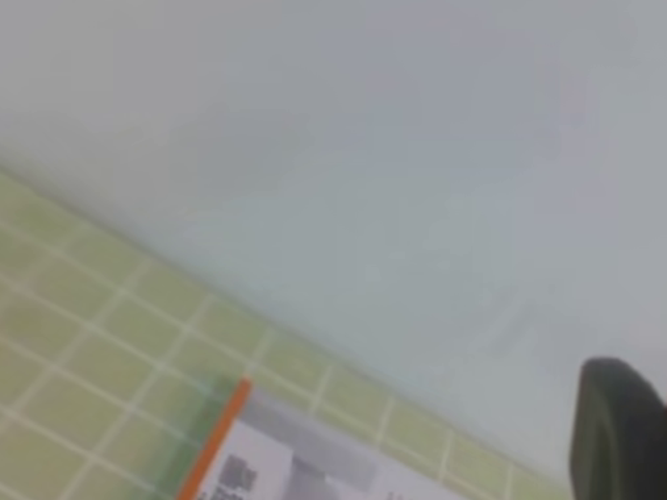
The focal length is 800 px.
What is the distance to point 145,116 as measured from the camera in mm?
513

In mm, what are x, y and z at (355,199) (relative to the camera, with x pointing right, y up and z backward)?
(14, 31, -496)

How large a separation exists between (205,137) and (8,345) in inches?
6.67

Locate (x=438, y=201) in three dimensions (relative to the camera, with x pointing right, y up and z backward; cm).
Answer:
(6.3, 2.9, -47.9)

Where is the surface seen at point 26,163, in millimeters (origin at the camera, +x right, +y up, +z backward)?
(-210, 59, -560)

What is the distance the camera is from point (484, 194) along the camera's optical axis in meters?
0.468

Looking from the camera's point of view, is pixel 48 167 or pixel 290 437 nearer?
pixel 290 437

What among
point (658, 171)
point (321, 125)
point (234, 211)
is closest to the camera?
point (658, 171)

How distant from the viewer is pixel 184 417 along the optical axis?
461mm

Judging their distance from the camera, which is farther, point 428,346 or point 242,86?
point 428,346

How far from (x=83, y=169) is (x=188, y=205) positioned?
0.077 metres

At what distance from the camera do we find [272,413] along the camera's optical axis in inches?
18.44

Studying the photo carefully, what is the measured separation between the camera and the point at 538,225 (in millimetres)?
468

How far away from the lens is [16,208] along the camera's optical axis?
0.538 metres

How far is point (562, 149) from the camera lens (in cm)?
44.1

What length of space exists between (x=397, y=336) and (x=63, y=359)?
21.2 centimetres

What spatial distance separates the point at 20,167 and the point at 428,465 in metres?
0.343

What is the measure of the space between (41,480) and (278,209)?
8.44 inches

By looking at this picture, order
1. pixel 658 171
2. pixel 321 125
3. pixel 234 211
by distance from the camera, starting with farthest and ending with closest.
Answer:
pixel 234 211
pixel 321 125
pixel 658 171

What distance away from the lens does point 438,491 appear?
479 millimetres

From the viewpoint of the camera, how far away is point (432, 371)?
54.3cm

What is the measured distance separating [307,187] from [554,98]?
159 millimetres

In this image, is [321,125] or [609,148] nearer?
[609,148]
